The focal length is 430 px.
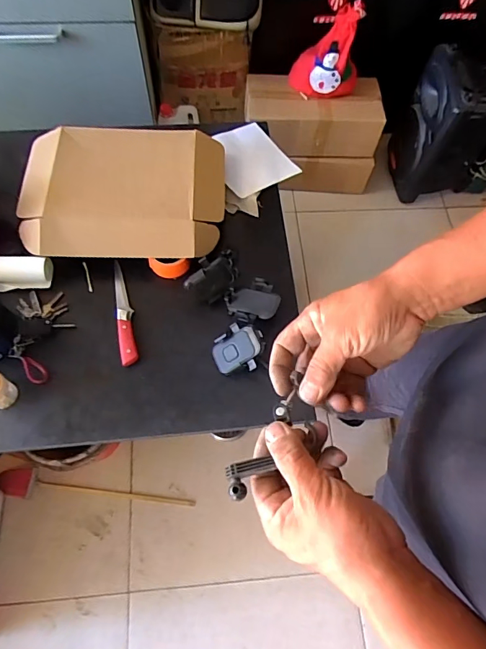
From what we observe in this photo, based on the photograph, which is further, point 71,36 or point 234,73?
point 234,73

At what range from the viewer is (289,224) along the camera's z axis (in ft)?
5.138

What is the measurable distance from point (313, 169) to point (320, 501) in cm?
140.5

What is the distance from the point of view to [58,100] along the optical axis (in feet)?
4.261

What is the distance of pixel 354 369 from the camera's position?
416mm

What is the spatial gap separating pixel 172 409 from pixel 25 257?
0.430 metres

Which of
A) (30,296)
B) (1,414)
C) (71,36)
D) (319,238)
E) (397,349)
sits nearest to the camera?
(397,349)

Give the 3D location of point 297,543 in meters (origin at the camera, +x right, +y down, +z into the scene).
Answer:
(0.042, 0.168, 0.329)

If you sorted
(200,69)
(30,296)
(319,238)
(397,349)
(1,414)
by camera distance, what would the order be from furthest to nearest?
(319,238) → (200,69) → (30,296) → (1,414) → (397,349)

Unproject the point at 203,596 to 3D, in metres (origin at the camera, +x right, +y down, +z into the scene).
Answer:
(-0.102, 0.701, 1.104)

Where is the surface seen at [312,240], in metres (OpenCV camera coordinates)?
(0.254, -0.309, 1.573)

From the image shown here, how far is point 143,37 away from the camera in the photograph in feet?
4.022

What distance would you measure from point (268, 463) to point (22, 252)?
2.502 feet

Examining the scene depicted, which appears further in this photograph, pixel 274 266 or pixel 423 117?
pixel 423 117

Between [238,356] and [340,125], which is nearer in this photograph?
[238,356]

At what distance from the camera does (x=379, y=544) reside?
31.3cm

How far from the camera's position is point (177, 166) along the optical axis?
0.944m

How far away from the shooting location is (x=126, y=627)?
3.531ft

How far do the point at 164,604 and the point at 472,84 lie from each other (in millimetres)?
1702

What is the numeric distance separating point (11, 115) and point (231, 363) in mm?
1110

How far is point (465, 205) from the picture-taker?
65.28 inches

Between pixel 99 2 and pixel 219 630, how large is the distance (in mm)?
1615

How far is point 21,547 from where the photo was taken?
1.127 metres
